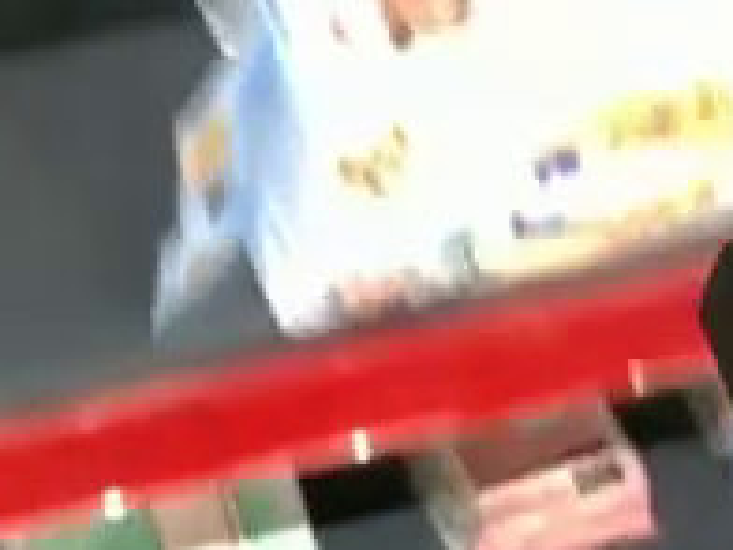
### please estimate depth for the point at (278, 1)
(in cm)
Approx. 30.5 centimeters

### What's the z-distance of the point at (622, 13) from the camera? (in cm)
Approx. 31.7 centimeters

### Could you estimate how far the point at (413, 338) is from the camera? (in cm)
Approx. 37.7 centimeters

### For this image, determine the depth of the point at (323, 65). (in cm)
Approx. 29.7 centimeters

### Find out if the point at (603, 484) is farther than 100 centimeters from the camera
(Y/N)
N

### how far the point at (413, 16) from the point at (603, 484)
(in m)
Approx. 0.520 meters

